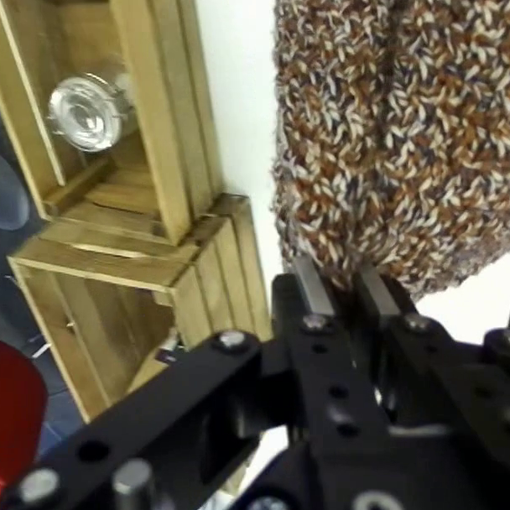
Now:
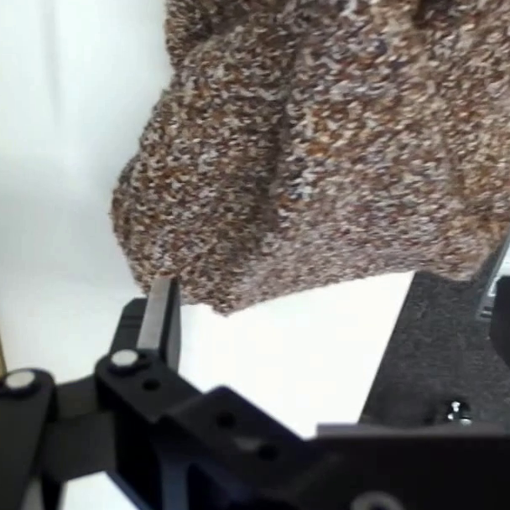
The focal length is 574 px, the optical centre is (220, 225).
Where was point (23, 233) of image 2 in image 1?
[271, 166]
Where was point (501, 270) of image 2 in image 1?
out of view
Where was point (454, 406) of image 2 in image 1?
out of view
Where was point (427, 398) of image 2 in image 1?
out of view
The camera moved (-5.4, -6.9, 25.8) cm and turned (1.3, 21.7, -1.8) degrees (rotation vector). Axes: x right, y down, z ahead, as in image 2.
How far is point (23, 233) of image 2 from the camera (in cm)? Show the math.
Same point in image 1: (271, 166)
Lens distortion: small
Corrected for the turn = (271, 166) rotated by (-1.3, -21.7, 1.8) degrees = (51, 175)
Disparity in y = 175 - 233 = -58 px
Pixels from centre = 175 - 225 = -50 px
Depth = (focal length * move down - pixels from centre * move ahead) / disparity = (574 * (-6.9) - (-50) * 25.8) / (-58) = (-3960.6 - (-1290)) / (-58) = -2670.6 / (-58) = 46.0 cm
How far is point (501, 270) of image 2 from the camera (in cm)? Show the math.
Same point in image 1: out of view, so can't triangulate
Depth by eye ≈ 126.3 cm
